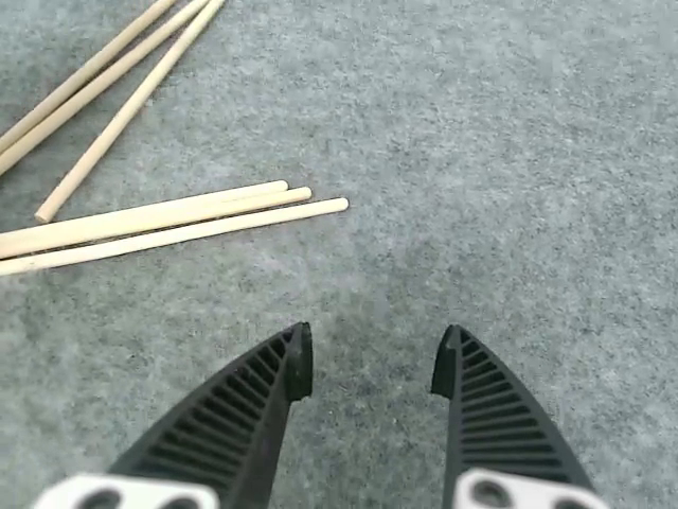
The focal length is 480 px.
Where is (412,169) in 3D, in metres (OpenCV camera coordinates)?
(0.034, -0.036, 0.211)

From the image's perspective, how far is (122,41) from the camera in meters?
0.222

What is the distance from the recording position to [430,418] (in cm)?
16.5

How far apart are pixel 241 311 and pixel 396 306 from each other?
58 millimetres

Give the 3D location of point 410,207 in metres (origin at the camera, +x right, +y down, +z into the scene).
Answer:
(0.032, -0.018, 0.202)

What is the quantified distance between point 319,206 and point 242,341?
0.062 m

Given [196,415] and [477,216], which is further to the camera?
[477,216]

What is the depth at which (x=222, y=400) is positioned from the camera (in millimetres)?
96

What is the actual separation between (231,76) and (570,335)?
0.594 ft

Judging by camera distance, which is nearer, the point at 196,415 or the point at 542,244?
the point at 196,415

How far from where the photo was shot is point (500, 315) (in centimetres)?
18.6

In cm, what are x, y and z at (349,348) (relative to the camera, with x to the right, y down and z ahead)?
(0.5, 3.5, 17.2)

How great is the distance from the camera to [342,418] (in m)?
0.161

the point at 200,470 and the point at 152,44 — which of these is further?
the point at 152,44

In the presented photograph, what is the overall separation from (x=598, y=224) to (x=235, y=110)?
16.6 centimetres

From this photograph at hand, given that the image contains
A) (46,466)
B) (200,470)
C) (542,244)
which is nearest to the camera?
(200,470)

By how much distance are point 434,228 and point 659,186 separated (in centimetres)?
11.4

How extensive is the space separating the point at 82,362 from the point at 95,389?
0.011 metres

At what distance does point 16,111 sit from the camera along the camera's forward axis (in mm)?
200

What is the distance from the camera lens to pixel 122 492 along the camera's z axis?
2.75 inches

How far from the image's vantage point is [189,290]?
0.570 feet

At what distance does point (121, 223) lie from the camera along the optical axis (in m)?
0.179

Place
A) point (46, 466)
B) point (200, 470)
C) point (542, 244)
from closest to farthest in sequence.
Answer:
point (200, 470)
point (46, 466)
point (542, 244)
